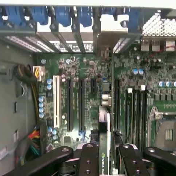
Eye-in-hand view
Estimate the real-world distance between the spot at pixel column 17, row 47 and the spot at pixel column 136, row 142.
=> Taking depth into account, the spot at pixel column 17, row 47 and the spot at pixel column 136, row 142 are 9.5 inches apart.
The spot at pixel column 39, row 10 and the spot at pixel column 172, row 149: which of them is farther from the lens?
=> Of the spot at pixel column 39, row 10 and the spot at pixel column 172, row 149, the camera is farther from the spot at pixel column 172, row 149.
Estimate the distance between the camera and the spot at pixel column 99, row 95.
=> By my estimate, the spot at pixel column 99, row 95 is 9.9 inches from the camera.
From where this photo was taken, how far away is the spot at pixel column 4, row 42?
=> In camera coordinates, the spot at pixel column 4, row 42 has a depth of 6.8 inches.
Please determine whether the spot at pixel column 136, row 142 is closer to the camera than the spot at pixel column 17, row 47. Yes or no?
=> no
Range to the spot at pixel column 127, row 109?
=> The spot at pixel column 127, row 109 appears at a camera distance of 9.8 inches.
